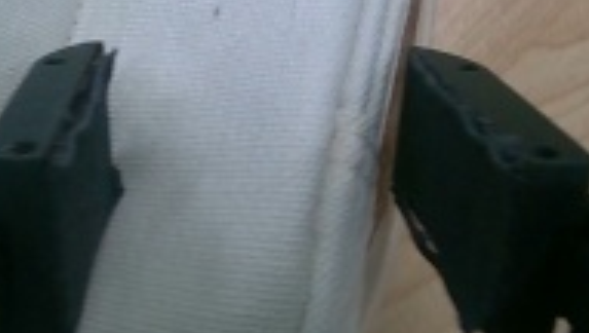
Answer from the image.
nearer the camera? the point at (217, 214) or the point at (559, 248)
The point at (559, 248).
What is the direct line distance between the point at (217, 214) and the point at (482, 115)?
1.7 in.
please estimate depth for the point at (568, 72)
5.9 in.
